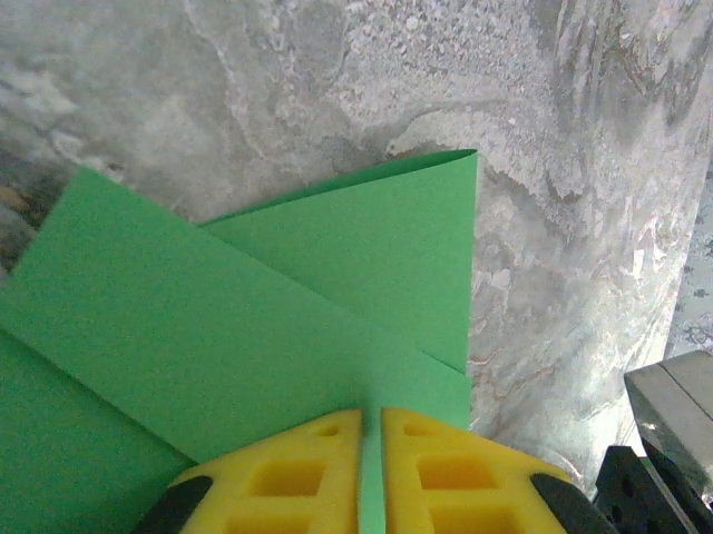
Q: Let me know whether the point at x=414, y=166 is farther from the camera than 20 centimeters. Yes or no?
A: No
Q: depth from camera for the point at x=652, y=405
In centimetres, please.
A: About 11.5 centimeters
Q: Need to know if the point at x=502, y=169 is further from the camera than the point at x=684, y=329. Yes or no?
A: No
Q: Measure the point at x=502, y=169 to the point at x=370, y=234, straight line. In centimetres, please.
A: About 5.9 centimeters
